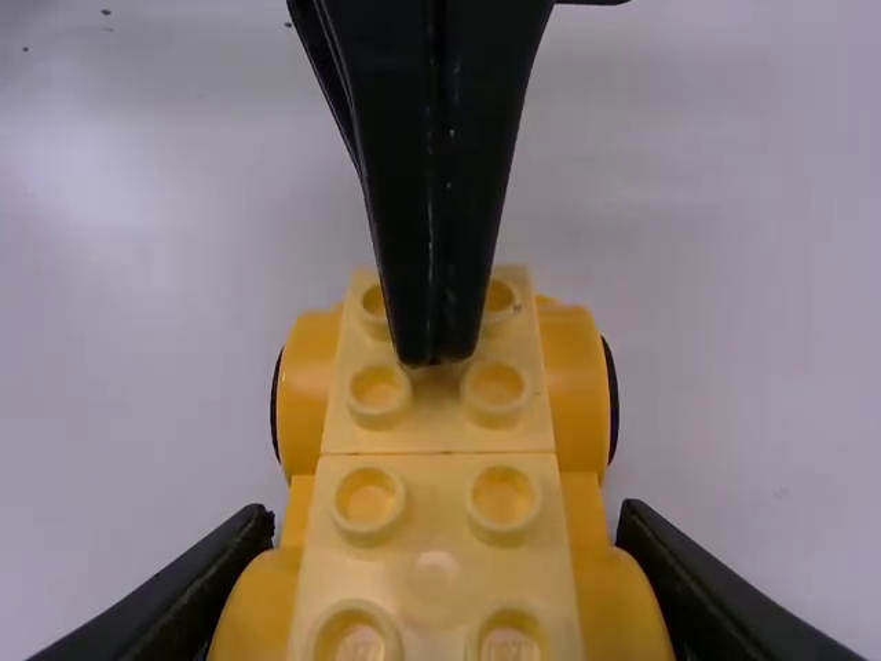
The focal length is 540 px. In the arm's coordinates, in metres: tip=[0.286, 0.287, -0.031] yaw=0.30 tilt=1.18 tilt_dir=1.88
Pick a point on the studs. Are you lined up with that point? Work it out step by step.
Studs: at (496, 393)
Spot straight below the gripper: (446, 534)
Error right in the picture ≈ 0.008 m
Error up in the picture ≈ 0.009 m
Picture right, in the arm's axes = (cos(yaw), sin(yaw)) = (cos(0.30), sin(0.30)) = (0.955, 0.296)
Picture up, in the arm's axes = (-sin(yaw), cos(yaw)) = (-0.296, 0.955)
Move = error right × picture right + error up × picture up = 0.008 × (0.955, 0.296) + 0.009 × (-0.296, 0.955) = (0.005, 0.011) m
Goal = tip + move = (0.286, 0.287) + (0.005, 0.011) = (0.291, 0.298) m
Distance to move = √(0.005² + 0.011²) = 0.012 m
Lined up (within 0.02 m)? 0.012 < 0.02, so yes
